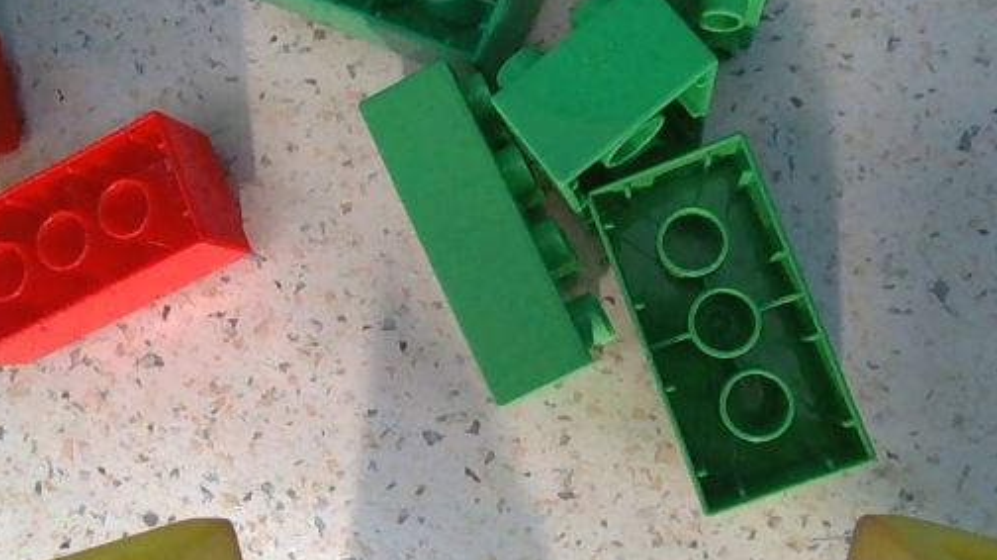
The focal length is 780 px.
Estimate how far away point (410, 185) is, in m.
0.143
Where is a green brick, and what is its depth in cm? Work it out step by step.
Position in the image: (750, 376)
Edge pixels: (664, 165), (791, 485)
Size in pixels = √((791 - 664)² + (485 - 165)²) = 344 px
Actual size ≈ 6.3 cm
Depth = focal length × actual size / size in pixels = 780 × 6.3 / 344 = 14.3 cm
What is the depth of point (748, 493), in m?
0.137
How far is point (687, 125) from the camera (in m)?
0.151
